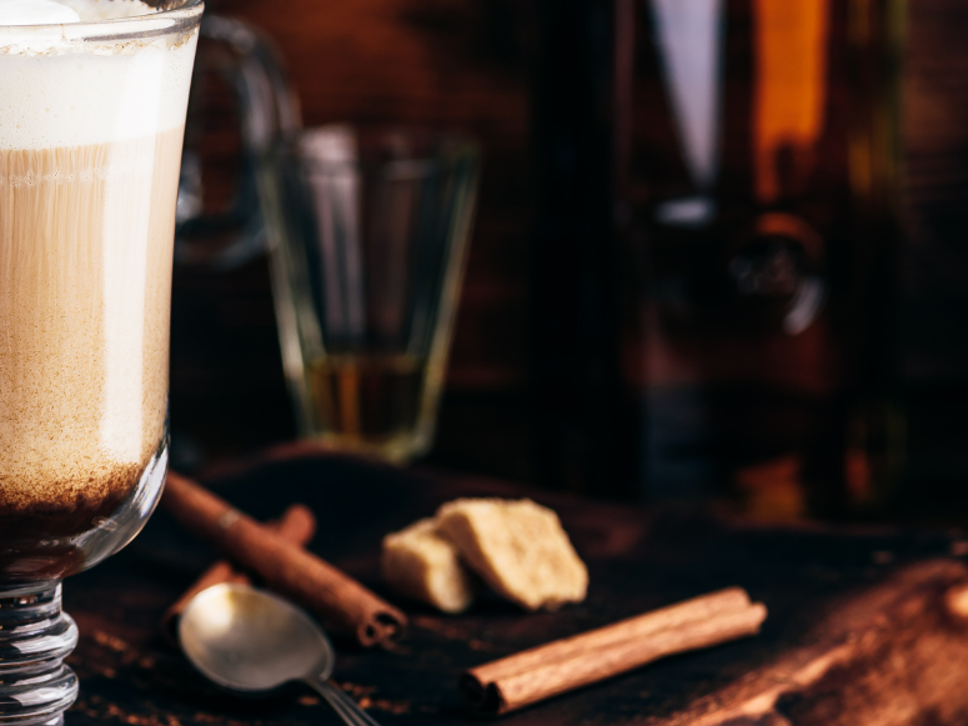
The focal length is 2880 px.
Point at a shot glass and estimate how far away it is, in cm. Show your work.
Position in the image: (366, 279)
Edge pixels: (366, 452), (370, 131)
Size in the image = √((370 − 366)² + (452 − 131)²) = 321 px
Actual size ≈ 8.0 cm
Distance = focal length × actual size / size in the image = 2880 × 8.0 / 321 = 71.8 cm
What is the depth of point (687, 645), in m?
0.525
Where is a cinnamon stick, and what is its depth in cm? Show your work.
Position in the image: (612, 650)
Edge pixels: (464, 696), (763, 605)
Size in the image = √((763 − 464)² + (696 − 605)²) = 313 px
Actual size ≈ 5.6 cm
Distance = focal length × actual size / size in the image = 2880 × 5.6 / 313 = 51.5 cm
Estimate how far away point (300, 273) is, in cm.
71.8
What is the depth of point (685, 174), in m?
0.674
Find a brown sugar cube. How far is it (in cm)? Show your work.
Position in the image: (516, 549)
Edge pixels: (440, 506), (586, 592)
Size in the image = √((586 − 440)² + (592 − 506)²) = 169 px
Actual size ≈ 3.3 cm
Distance = focal length × actual size / size in the image = 2880 × 3.3 / 169 = 56.2 cm
